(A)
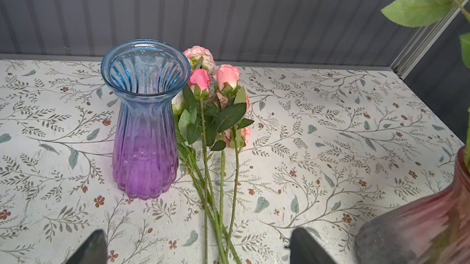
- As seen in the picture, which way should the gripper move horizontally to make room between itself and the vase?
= right
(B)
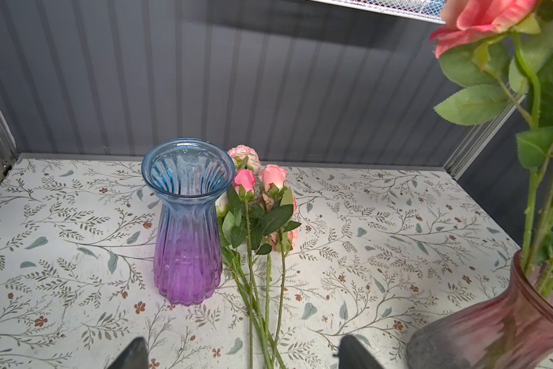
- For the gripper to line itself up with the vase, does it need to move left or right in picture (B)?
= left
